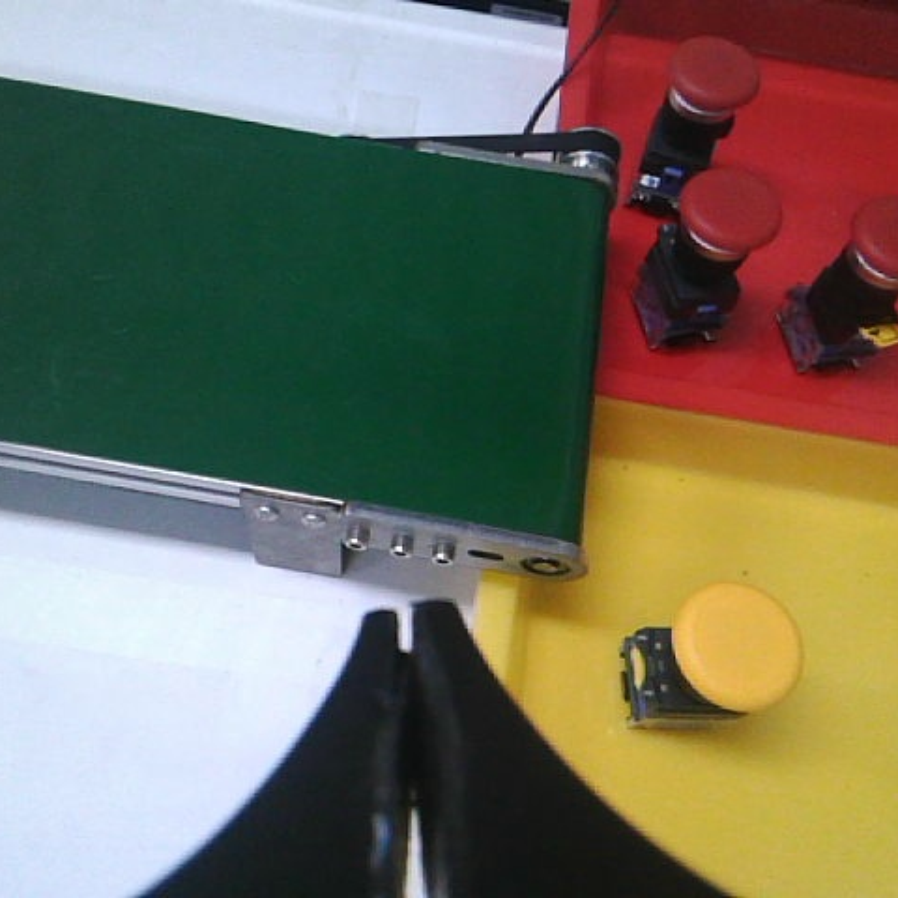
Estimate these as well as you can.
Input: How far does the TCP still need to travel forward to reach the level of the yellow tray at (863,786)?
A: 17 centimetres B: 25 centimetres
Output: A
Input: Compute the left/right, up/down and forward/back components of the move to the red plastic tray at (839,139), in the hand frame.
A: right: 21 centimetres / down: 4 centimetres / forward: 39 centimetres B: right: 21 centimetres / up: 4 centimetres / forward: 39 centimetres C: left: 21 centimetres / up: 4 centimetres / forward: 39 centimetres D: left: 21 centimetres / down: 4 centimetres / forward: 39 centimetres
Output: B
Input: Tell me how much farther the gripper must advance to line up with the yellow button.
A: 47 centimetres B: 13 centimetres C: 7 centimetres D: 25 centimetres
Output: B
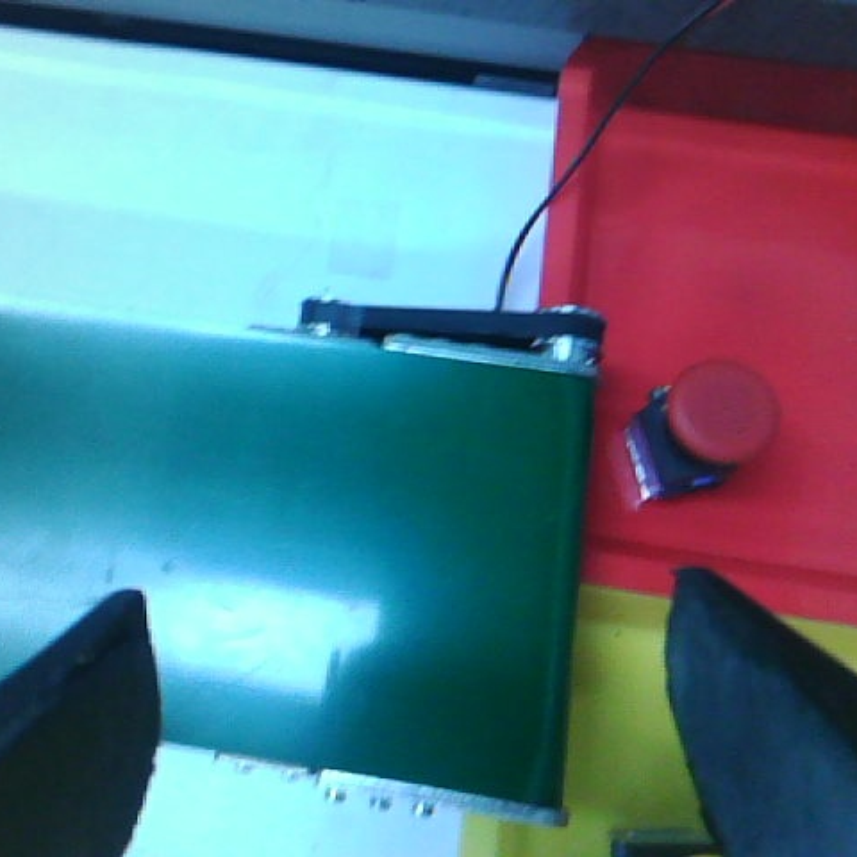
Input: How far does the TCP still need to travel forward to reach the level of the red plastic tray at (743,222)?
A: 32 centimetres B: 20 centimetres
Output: A
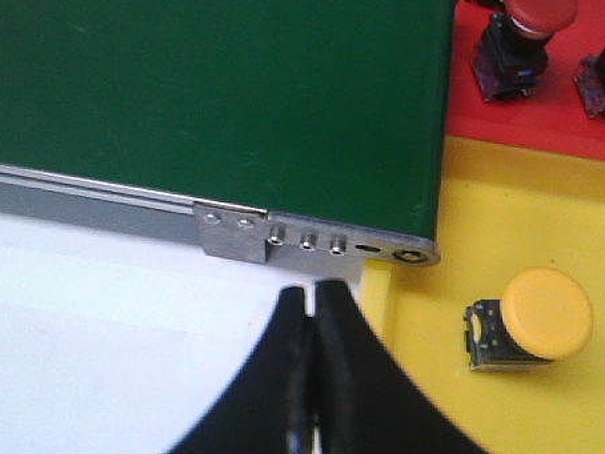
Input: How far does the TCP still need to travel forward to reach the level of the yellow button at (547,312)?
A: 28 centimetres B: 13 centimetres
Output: B
